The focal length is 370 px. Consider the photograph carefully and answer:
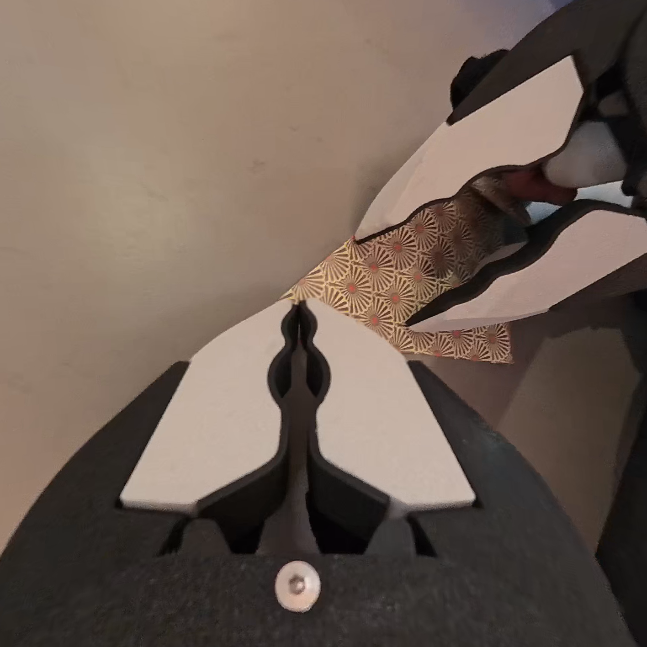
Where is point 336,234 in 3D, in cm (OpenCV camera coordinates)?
(0.6, -4.1, 17.1)

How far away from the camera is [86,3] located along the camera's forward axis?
13.6cm

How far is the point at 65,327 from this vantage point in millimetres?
118

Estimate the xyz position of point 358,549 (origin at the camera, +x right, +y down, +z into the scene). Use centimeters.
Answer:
(1.4, 9.3, 15.0)

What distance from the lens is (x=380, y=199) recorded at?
160 millimetres

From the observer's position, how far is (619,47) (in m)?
0.125

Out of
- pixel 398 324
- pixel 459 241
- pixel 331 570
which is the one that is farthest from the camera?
pixel 459 241

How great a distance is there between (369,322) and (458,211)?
8.8 centimetres

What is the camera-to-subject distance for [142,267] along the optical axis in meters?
0.132

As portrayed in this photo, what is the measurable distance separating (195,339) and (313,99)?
12.6 centimetres

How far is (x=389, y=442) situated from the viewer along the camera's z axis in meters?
0.074

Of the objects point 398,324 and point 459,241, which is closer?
point 398,324

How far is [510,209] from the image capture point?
0.214 meters

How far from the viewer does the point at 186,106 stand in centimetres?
14.8

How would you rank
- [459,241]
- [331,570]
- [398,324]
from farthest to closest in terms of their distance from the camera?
[459,241], [398,324], [331,570]

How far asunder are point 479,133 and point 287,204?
3.09 inches

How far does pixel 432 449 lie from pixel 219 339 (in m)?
0.062

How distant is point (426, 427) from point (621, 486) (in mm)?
240

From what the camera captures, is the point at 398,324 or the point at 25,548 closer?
the point at 25,548

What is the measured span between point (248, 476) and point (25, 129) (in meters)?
0.140

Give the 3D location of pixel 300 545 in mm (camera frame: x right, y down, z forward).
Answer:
(-9, 87, 143)

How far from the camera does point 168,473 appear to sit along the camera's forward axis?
6.6 centimetres
